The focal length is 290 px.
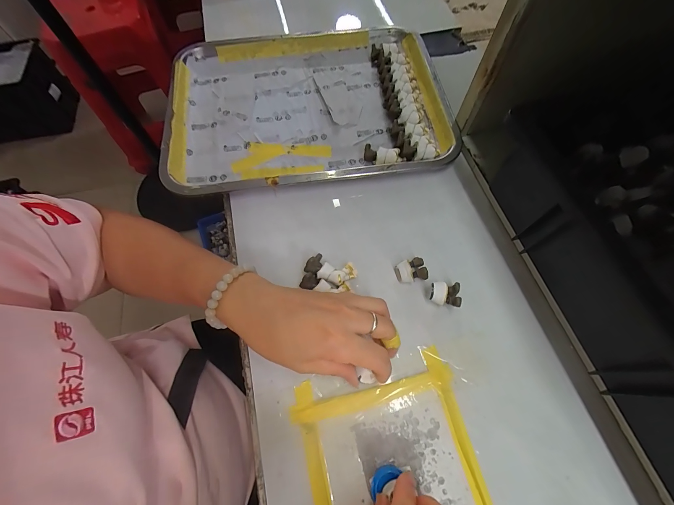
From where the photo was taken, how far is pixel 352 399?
25.1cm

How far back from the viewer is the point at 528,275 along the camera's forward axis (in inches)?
11.57

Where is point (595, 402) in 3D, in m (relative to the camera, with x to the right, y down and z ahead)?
(0.220, 0.128, 0.247)

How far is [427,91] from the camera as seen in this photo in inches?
14.67

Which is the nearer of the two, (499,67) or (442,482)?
(442,482)

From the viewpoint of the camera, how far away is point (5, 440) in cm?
14.8

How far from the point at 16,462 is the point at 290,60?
0.480 metres

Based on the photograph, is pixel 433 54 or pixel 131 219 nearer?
pixel 131 219

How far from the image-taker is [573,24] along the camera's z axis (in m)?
0.257

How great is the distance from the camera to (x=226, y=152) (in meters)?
0.357

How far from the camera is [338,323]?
0.679 ft

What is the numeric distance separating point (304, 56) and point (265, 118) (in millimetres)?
125

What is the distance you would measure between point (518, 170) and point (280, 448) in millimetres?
339

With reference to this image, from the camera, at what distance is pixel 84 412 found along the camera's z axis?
0.602 feet

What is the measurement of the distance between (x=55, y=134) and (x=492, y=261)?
6.845 ft

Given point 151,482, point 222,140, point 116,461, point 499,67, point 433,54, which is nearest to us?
point 116,461

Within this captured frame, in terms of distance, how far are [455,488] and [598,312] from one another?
0.654 ft

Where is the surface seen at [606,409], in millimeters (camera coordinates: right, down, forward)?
(227, 132, 244)

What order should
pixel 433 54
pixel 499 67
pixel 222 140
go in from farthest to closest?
pixel 433 54 → pixel 222 140 → pixel 499 67

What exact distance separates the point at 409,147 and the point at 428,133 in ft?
0.161

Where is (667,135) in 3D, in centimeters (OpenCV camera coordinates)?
(36.9, -13.0, 32.3)

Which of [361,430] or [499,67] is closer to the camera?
[361,430]

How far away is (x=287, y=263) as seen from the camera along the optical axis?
322 millimetres
